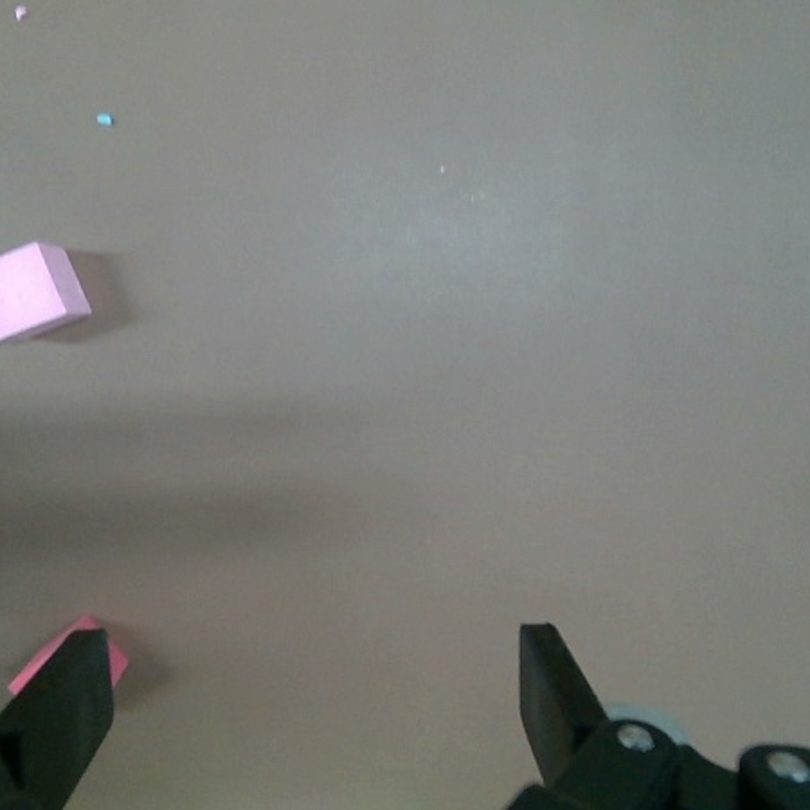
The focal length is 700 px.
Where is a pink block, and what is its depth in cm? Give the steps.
Location: (27, 288)
Opposite edges: (11, 250), (43, 332)
Apparent size = √((43 − 11)² + (332 − 250)²) = 88 px
Physical size ≈ 6.7 cm
Depth = focal length × physical size / apparent size = 700 × 6.7 / 88 = 53.3 cm
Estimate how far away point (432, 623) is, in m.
0.641
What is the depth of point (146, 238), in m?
0.596
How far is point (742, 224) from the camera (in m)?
0.607
